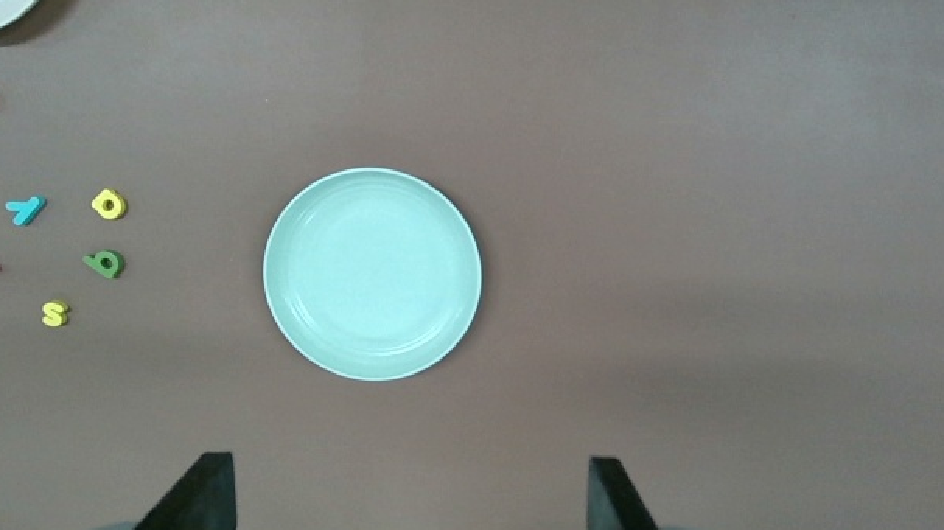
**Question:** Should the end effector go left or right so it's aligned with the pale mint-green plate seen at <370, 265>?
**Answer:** Left.

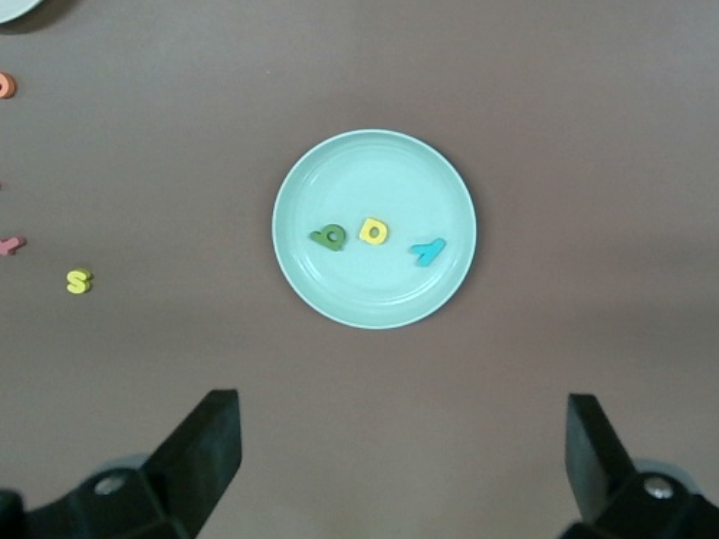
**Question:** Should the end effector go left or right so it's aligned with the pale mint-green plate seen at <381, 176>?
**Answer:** Left.

